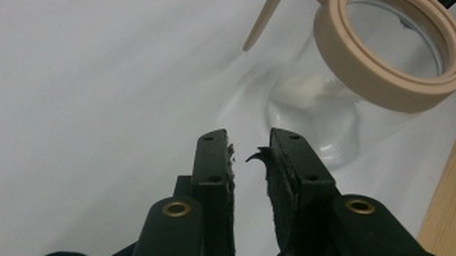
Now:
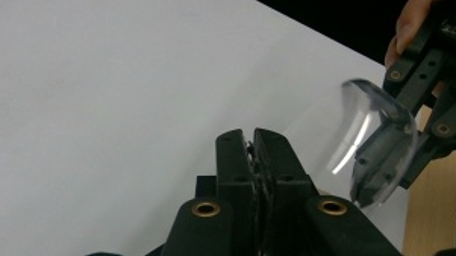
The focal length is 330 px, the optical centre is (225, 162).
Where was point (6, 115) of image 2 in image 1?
out of view
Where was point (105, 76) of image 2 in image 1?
out of view
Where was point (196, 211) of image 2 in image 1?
on the gripper
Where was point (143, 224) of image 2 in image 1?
[205, 40]
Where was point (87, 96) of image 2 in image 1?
out of view
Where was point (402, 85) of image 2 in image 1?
moved
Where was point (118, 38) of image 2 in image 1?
out of view
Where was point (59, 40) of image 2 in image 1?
out of view
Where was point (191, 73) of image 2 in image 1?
out of view
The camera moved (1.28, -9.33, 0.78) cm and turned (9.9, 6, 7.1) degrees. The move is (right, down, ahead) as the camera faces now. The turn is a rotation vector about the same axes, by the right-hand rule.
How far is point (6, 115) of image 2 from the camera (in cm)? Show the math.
Same point in image 1: out of view, so can't triangulate
Estimated depth: about 27.7 cm
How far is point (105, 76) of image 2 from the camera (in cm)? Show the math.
Same point in image 1: out of view, so can't triangulate
Estimated depth: about 33.7 cm
